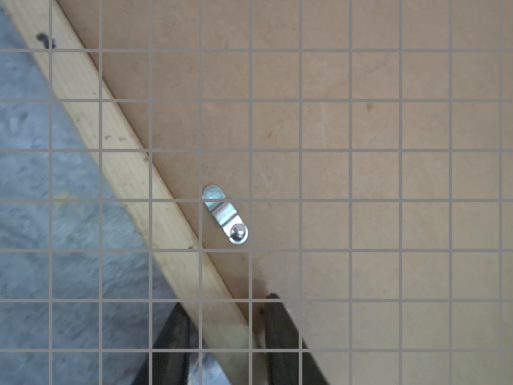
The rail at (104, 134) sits 72 millimetres from the gripper's fingertips.
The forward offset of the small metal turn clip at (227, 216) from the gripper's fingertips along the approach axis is 20 millimetres.
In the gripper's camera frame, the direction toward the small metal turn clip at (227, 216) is up.
